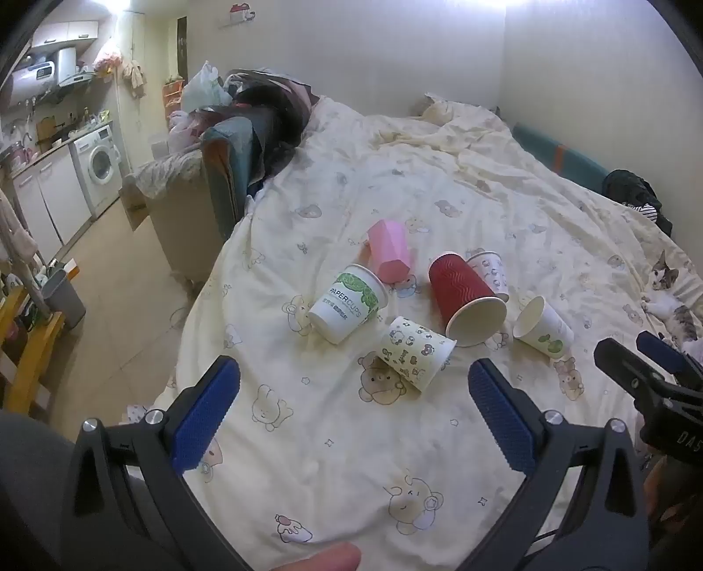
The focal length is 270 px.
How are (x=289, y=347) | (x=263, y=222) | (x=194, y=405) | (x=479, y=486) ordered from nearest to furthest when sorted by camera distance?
(x=194, y=405) < (x=479, y=486) < (x=289, y=347) < (x=263, y=222)

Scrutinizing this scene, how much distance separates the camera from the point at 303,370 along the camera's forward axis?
29.8 cm

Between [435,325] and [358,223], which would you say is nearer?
[435,325]

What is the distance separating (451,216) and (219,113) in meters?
0.72

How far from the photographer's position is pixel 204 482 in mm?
154

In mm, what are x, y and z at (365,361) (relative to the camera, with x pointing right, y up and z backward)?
(15, -94, -309)

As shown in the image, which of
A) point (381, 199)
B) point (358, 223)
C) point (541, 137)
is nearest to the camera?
point (358, 223)

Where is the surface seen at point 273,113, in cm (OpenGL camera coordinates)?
(-30.6, 65.2, -86.7)

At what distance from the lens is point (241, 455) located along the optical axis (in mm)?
188

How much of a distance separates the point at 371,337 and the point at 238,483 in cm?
23.1

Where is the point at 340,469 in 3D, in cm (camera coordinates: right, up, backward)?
(-1.1, -16.8, -19.9)

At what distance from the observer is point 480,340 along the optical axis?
0.34 meters

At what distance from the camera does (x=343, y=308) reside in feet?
1.01

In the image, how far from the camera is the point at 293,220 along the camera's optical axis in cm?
46.2

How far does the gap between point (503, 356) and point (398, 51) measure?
1.75 meters

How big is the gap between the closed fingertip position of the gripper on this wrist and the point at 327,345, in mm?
205

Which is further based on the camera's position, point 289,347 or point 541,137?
point 541,137

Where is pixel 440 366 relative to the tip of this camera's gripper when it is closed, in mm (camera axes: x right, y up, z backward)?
(86, -48, -118)

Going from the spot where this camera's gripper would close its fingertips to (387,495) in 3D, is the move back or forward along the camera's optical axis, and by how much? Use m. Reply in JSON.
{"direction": "forward", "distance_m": 0.048}

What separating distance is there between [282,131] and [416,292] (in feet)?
3.27

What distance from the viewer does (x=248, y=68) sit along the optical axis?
1136 mm

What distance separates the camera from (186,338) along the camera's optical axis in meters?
0.31

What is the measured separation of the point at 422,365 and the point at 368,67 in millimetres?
1701

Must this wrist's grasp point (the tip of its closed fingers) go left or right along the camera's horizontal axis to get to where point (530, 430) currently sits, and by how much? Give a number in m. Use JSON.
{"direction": "right", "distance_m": 0.051}

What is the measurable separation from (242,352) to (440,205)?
0.54 m

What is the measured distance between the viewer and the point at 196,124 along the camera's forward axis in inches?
26.37

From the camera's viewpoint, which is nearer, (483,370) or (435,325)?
(483,370)
